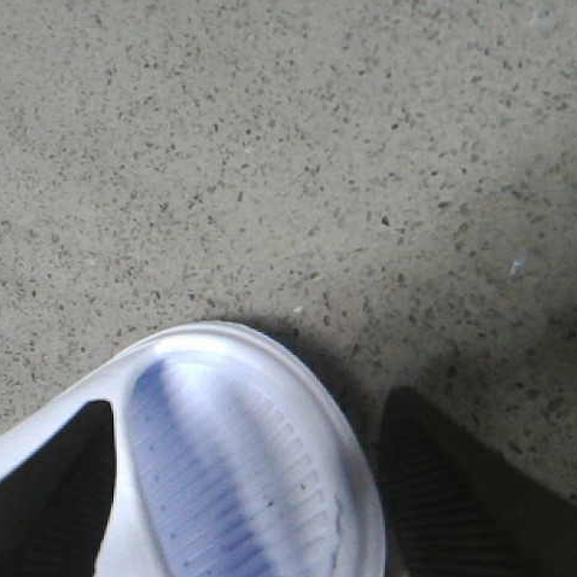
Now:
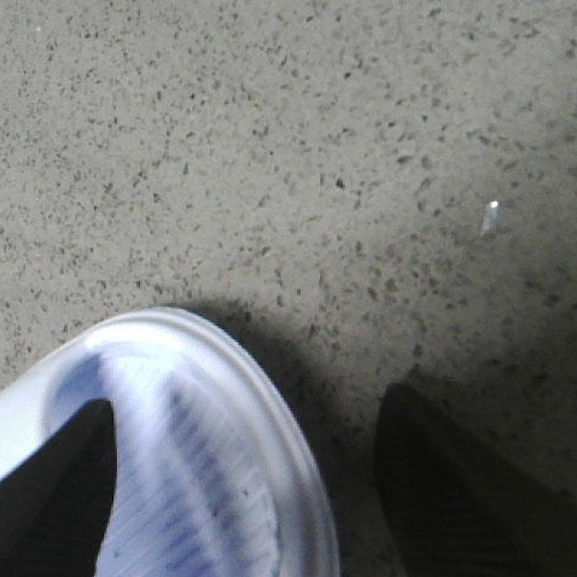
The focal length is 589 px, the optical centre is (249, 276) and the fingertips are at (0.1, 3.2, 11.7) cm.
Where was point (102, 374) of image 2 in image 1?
[164, 377]
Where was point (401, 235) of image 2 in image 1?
[440, 271]
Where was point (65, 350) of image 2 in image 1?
[134, 355]
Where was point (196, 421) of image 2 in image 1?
[257, 422]
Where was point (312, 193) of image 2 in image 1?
[358, 228]
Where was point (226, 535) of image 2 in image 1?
[281, 522]
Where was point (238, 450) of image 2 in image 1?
[296, 449]
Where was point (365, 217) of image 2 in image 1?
[407, 253]
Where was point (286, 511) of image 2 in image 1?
[345, 502]
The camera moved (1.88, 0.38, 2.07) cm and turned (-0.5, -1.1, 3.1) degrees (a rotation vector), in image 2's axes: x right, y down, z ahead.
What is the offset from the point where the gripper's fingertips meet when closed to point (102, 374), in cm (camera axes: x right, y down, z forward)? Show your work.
Same point in image 1: (164, 377)
Lens distortion: small
With the camera's turn undone = (164, 377) rotated by (0.5, 1.1, -3.1) degrees = (181, 376)
Parallax in x = 181 - 102 = 79 px
Pixels from centre = 181 - 249 = -68 px
Depth = (focal length * move right - pixels from centre * move ahead) / parallax = (589 * 1.88 - (-68) * 2.07) / 79 = (1107.32 - (-140.76)) / 79 = 1248.08 / 79 = 15.8 cm
Right of the camera = (x - centre x) * depth / focal length = (102 - 249) * 15.8 / 589 = -3.9 cm
Down from the camera = (y - centre y) * depth / focal length = (374 - 276) * 15.8 / 589 = 2.6 cm
From the fingertips = (right, down, depth) - fingertips = (-3.9, 2.6, 15.8) - (0.1, 3.2, 11.7) = (-4.0, -0.6, 4.1) cm
Would the fingertips close on that exact spot? no
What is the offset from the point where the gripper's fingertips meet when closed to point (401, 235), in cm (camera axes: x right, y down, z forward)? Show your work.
Same point in image 1: (440, 271)
Lens distortion: small
With the camera's turn undone = (440, 271) rotated by (0.5, 1.1, -3.1) degrees = (452, 255)
Parallax in x = 452 - 401 = 51 px
Pixels from centre = 452 - 249 = 203 px
Depth = (focal length * move right - pixels from centre * move ahead) / parallax = (589 * 1.88 - 203 * 2.07) / 51 = (1107.32 - 420.21) / 51 = 687.11 / 51 = 13.5 cm
Right of the camera = (x - centre x) * depth / focal length = (401 - 249) * 13.5 / 589 = 3.5 cm
Down from the camera = (y - centre y) * depth / focal length = (235 - 276) * 13.5 / 589 = -0.9 cm
From the fingertips = (right, down, depth) - fingertips = (3.5, -0.9, 13.5) - (0.1, 3.2, 11.7) = (3.4, -4.1, 1.8) cm
Would the fingertips close on that exact spot? no
